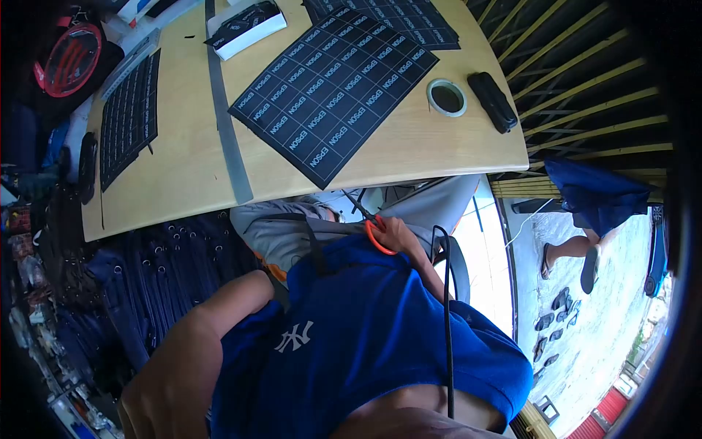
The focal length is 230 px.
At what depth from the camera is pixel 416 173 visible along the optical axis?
0.966 ft

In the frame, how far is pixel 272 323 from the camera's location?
0.257m

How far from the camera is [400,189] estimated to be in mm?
1019

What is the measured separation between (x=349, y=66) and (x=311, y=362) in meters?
0.385

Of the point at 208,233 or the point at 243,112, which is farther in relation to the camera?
the point at 208,233

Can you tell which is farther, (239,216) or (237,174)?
(239,216)

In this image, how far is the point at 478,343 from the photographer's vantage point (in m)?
0.183

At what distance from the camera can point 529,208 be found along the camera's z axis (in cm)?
91.1

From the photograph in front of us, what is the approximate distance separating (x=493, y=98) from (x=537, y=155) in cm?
61.6

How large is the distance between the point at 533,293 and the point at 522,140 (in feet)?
4.578

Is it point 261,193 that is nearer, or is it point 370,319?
point 370,319

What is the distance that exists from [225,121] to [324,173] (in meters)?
0.189

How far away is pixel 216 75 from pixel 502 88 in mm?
501

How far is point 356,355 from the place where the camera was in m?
0.179

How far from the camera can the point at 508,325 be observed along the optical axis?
3.421ft

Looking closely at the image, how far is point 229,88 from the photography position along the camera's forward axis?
0.986 feet

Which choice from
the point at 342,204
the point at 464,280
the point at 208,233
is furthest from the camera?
the point at 342,204

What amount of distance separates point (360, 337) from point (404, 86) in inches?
13.22

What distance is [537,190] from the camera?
657 millimetres

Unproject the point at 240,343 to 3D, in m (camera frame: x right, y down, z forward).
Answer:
(-0.110, 0.139, 0.210)

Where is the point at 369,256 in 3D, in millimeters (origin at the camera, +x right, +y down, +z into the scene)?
(68, 77, 485)

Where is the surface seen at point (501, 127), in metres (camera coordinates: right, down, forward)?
(0.259, -0.149, 0.262)

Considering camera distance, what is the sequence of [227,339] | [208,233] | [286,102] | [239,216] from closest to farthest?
1. [227,339]
2. [286,102]
3. [239,216]
4. [208,233]
